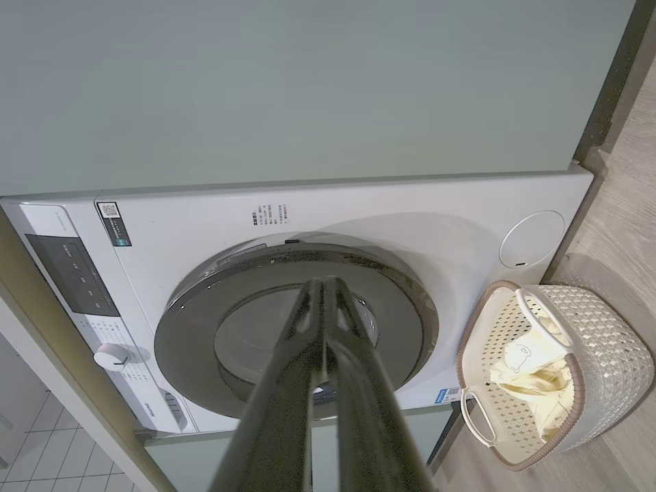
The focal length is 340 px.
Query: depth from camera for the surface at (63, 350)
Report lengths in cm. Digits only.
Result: 53.3
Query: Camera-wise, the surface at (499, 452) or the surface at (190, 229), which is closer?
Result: surface at (190, 229)
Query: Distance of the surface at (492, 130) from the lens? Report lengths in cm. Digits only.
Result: 42.0
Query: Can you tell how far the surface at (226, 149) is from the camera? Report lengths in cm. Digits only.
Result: 38.4
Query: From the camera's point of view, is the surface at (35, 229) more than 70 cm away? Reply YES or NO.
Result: NO
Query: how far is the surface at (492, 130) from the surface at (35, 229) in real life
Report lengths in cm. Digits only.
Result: 59.3
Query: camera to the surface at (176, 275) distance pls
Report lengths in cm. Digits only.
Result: 47.7
